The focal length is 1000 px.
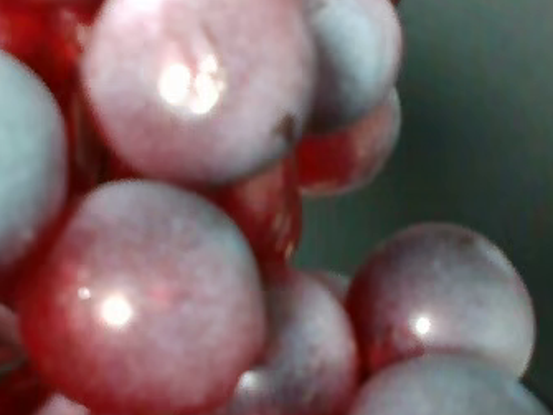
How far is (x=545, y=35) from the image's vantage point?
363mm

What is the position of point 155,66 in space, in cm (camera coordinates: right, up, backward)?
(-1.0, 1.1, -7.9)

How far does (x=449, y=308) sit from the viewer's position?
10.1 cm

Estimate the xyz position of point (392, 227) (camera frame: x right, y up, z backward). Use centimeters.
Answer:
(4.2, -0.7, -36.7)

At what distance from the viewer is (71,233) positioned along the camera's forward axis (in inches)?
3.05

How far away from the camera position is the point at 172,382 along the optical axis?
7.6 cm

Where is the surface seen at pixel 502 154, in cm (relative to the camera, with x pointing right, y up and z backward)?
(8.1, 1.9, -36.9)

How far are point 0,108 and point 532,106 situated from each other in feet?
1.041

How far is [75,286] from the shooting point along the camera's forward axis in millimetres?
76

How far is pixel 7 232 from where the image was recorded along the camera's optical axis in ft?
0.234

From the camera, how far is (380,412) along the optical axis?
0.288 ft

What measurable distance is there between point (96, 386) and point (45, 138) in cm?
2.0

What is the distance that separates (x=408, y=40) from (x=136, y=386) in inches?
11.47

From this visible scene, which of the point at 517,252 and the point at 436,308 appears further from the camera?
the point at 517,252

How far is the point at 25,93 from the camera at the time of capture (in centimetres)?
7.4

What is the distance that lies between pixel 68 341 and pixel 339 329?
31 millimetres

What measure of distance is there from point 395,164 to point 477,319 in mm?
263

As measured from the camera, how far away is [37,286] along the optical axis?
0.078m
